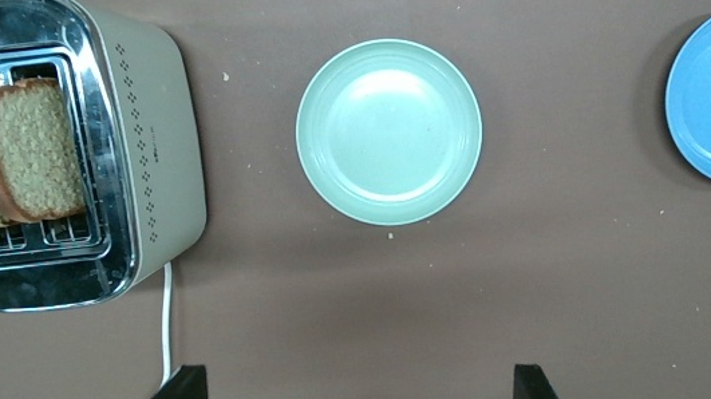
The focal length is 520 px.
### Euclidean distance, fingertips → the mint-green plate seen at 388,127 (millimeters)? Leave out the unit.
425

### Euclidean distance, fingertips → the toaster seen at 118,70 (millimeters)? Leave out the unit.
358

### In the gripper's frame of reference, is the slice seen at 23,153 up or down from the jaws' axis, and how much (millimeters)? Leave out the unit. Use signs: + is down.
-63

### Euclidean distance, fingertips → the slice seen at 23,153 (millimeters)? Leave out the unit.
344

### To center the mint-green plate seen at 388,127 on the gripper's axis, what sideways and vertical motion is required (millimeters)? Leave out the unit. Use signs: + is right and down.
(3, -83)

